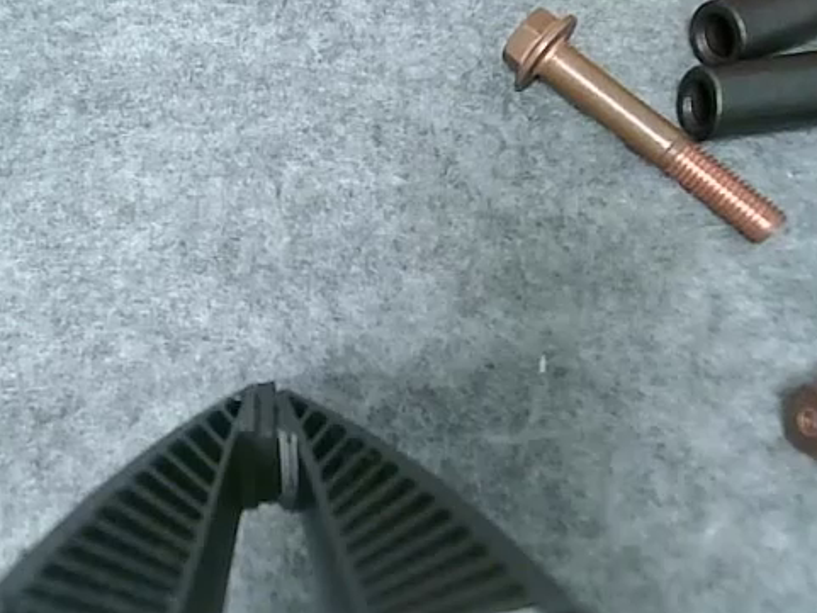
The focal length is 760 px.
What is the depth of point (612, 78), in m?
0.185
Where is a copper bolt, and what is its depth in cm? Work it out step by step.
Location: (539, 50)
Edge pixels: (518, 27), (723, 218)
Apparent size = sqrt((723 - 518)^2 + (218 - 27)^2) = 280 px
True size: about 6.6 cm
Depth = focal length * true size / apparent size = 760 * 6.6 / 280 = 17.9 cm
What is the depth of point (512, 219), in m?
0.179
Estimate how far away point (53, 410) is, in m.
0.161
